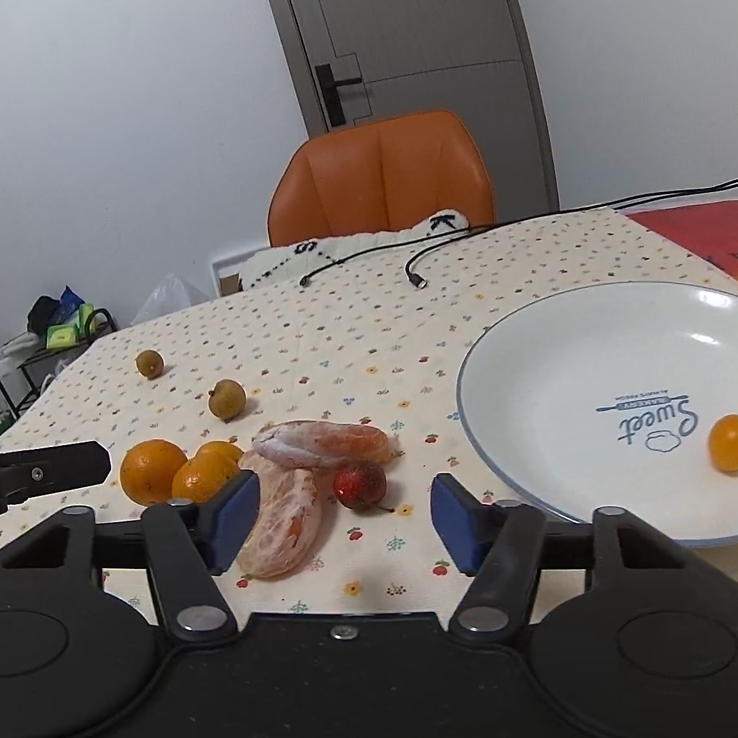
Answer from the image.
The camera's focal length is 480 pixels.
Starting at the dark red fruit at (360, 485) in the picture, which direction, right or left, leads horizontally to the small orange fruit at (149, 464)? Left
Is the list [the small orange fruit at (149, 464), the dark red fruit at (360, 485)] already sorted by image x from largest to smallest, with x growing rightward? No
